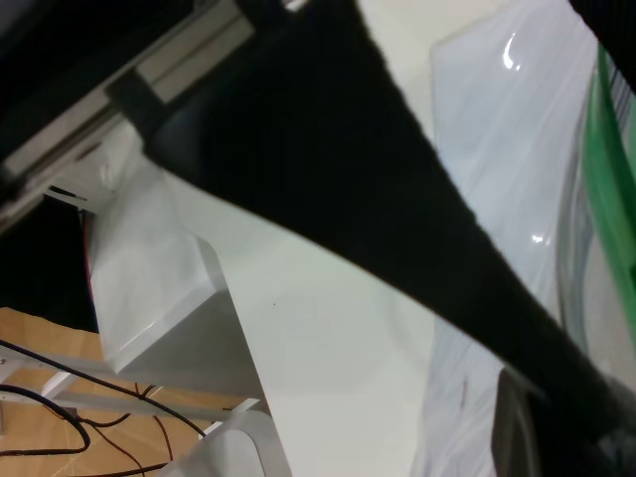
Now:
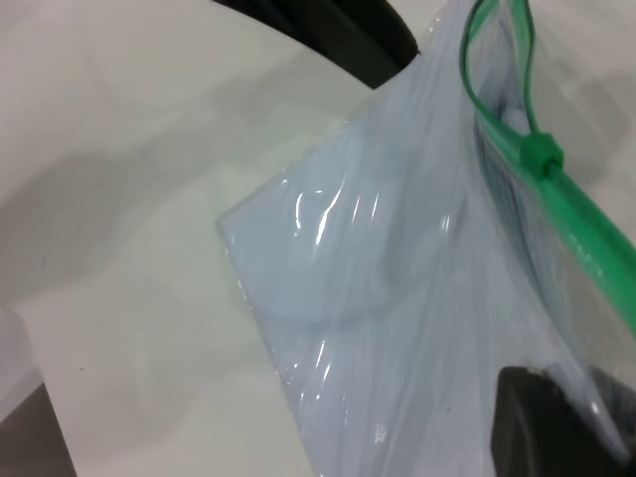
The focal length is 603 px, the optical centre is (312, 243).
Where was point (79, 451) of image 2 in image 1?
[272, 388]
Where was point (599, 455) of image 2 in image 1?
on the gripper
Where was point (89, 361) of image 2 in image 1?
[282, 300]
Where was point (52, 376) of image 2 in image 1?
[244, 310]
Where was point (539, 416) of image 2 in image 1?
on the gripper
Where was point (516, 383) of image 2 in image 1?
on the gripper
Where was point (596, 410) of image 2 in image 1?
on the gripper
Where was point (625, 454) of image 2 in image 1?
on the gripper
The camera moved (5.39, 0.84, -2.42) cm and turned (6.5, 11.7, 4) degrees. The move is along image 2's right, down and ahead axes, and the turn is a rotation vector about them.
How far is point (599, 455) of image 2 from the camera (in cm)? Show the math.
Same point in image 1: it moves with the camera, so can't triangulate
Depth by eye ≈ 10.9 cm
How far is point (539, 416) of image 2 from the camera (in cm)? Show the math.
Same point in image 1: it moves with the camera, so can't triangulate
Depth by eye ≈ 10.1 cm
